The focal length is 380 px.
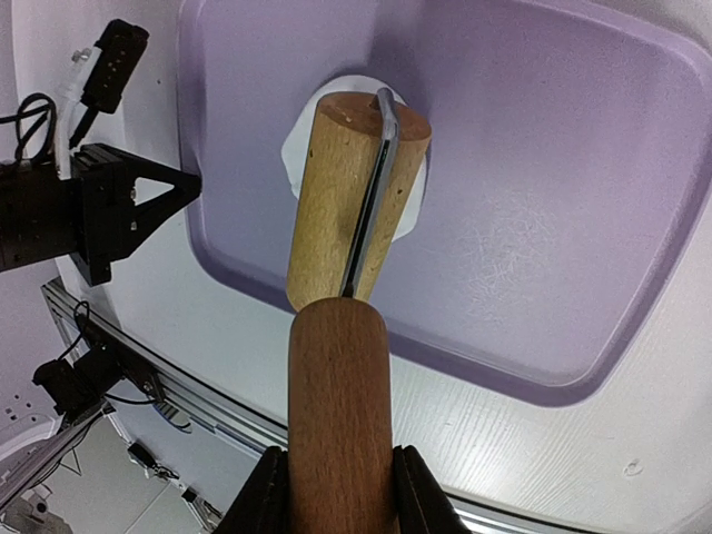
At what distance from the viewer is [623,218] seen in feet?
0.508

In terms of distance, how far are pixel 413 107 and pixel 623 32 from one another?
11.1cm

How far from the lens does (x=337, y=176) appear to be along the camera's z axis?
0.121 metres

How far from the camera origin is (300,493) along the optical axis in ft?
0.236

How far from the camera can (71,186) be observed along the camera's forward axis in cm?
17.2

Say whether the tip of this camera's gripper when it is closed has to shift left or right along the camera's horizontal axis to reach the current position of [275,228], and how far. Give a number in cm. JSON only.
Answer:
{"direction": "left", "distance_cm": 5.1}

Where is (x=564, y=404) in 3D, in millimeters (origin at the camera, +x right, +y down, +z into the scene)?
(144, 91, 217)

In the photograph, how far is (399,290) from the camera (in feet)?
0.773

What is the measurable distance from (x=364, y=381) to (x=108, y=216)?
0.571 feet

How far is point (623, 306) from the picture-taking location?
0.571 ft

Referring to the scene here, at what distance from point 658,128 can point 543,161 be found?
0.201 feet

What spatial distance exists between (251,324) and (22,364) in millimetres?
547

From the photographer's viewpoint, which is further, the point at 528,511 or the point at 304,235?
the point at 528,511

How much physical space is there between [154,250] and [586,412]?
38.6cm

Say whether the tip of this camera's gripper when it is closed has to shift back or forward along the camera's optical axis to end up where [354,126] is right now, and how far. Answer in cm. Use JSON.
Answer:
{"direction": "forward", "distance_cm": 2.0}

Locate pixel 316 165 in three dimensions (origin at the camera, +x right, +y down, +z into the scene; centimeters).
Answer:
(-1.1, -3.4, 12.5)

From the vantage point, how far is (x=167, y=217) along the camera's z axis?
24.4 cm

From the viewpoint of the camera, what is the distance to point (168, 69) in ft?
0.750

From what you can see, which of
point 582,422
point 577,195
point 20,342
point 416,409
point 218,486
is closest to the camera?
point 577,195

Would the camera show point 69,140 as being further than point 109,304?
No

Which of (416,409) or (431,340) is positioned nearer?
(431,340)

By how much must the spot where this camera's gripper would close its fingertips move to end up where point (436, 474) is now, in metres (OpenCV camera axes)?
(0.080, 0.141, 0.223)

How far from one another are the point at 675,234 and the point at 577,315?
7.2 cm

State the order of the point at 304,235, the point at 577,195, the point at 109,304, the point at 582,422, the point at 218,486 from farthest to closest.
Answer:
the point at 218,486 > the point at 109,304 > the point at 582,422 > the point at 577,195 > the point at 304,235

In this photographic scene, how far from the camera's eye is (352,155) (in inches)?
4.54

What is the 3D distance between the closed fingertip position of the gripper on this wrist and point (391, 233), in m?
0.080

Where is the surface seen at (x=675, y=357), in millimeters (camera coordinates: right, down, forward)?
(199, 55, 170)
